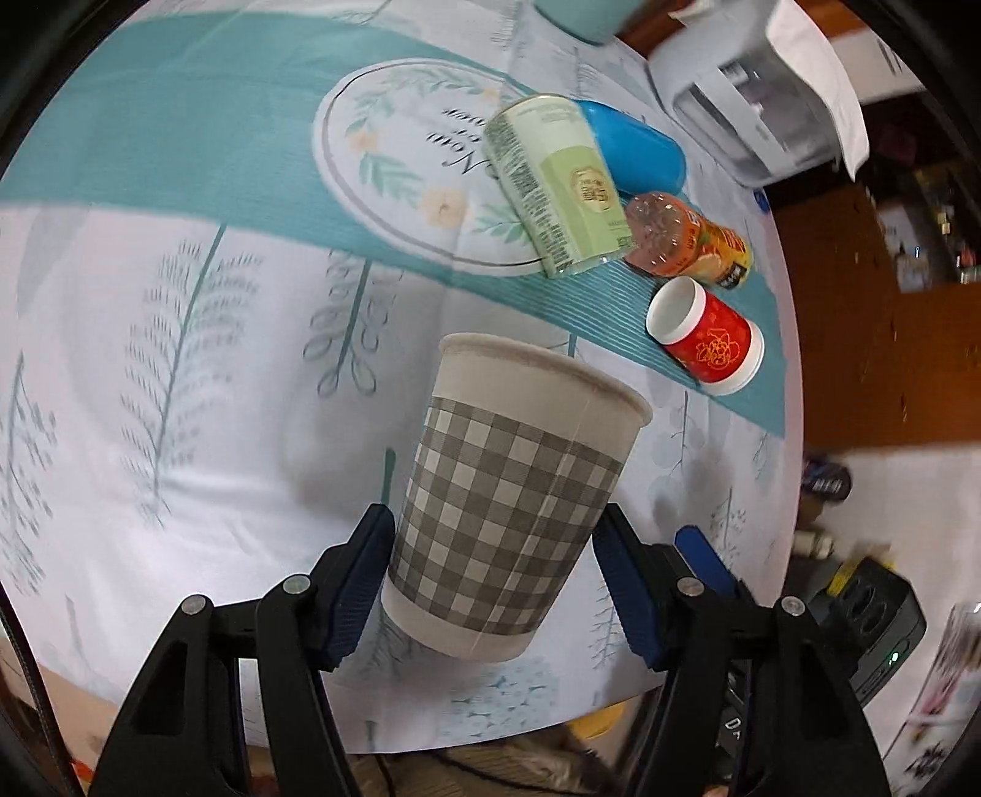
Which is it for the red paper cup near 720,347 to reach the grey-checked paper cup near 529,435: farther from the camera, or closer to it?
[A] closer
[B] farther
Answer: [A] closer
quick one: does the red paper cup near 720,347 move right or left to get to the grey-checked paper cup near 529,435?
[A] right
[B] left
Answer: [B] left
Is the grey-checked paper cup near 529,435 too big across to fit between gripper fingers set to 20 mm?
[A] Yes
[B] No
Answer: [A] Yes
